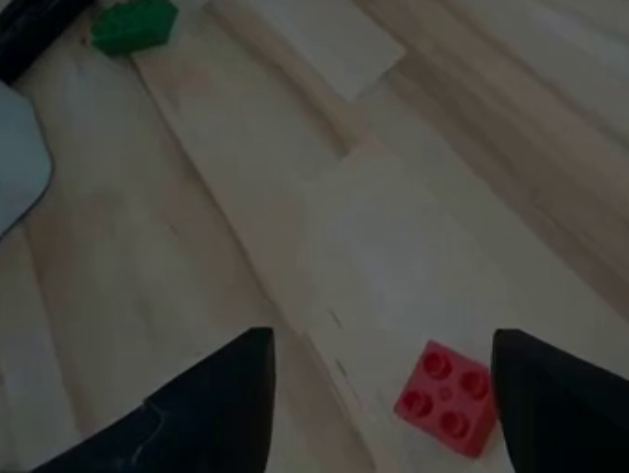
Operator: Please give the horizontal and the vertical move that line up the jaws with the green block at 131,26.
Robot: Shift 15.9 cm left and 5.6 cm up.
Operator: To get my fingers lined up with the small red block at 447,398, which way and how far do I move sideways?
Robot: I'd say 3.1 cm right.
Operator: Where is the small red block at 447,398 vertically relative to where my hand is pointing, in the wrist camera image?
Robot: Jog 7.3 cm down.
